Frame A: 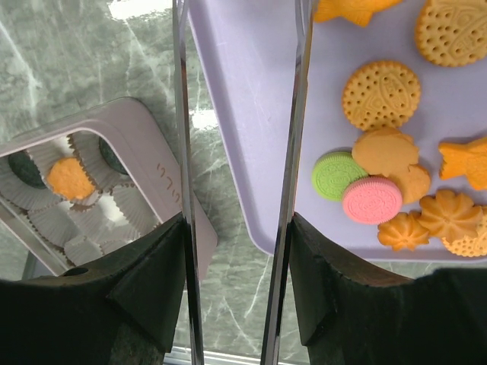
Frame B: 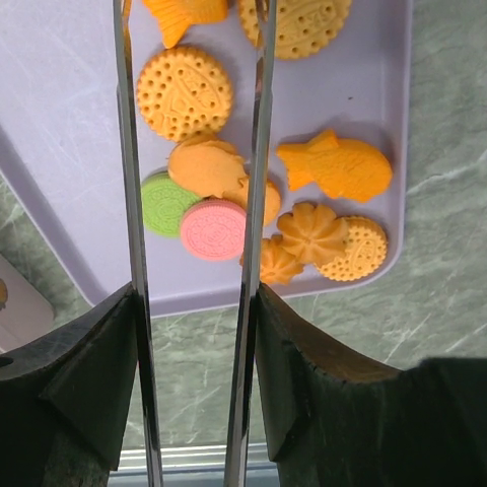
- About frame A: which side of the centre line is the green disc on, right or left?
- Right.
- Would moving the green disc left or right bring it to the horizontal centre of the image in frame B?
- Right.
